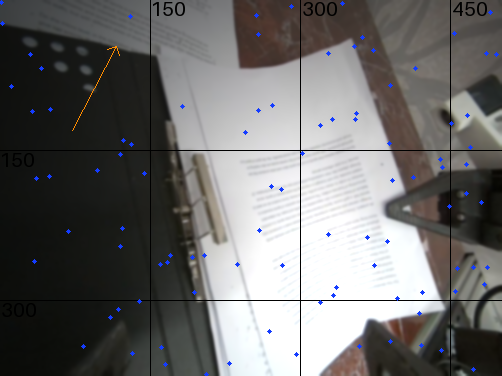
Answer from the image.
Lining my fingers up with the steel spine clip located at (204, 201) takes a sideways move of three centimetres left.
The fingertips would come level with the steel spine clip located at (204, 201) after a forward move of ten centimetres.
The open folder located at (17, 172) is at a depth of fourteen centimetres.
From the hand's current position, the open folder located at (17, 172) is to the left.
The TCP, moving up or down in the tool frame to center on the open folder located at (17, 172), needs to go four centimetres up.
